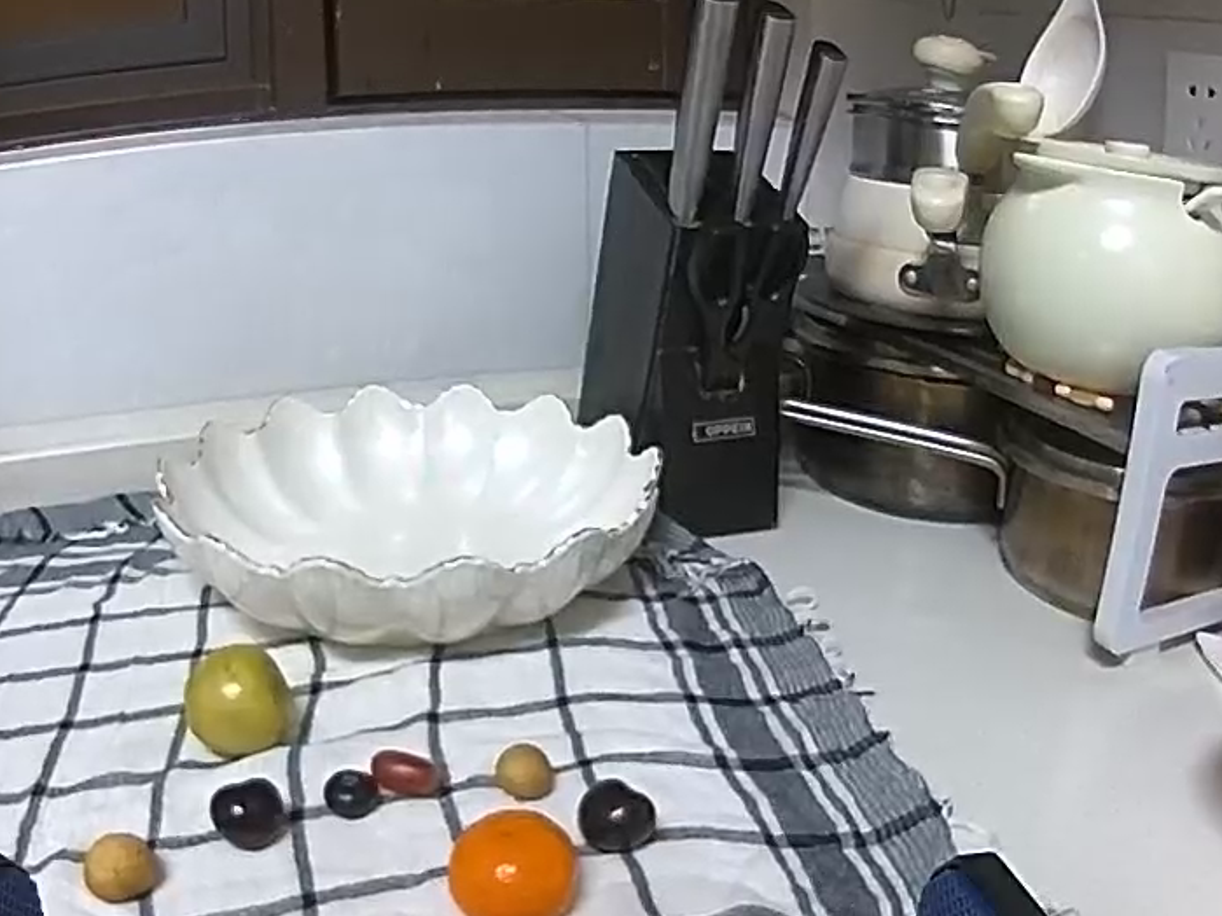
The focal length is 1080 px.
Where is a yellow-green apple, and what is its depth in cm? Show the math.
Location: (238, 701)
Endpoints: (218, 646), (254, 754)
Size in the image = √((254 − 218)² + (754 − 646)²) = 114 px
Real size ≈ 4.9 cm
Depth = focal length × real size ÷ size in the image = 1080 × 4.9 ÷ 114 = 46.4 cm
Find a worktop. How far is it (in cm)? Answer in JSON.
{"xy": [1077, 736], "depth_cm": 45.3}
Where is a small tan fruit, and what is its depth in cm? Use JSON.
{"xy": [521, 771], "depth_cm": 42.9}
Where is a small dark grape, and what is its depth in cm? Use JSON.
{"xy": [352, 792], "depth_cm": 42.3}
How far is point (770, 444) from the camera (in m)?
0.658
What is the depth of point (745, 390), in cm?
64.3
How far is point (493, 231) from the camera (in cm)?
75.5
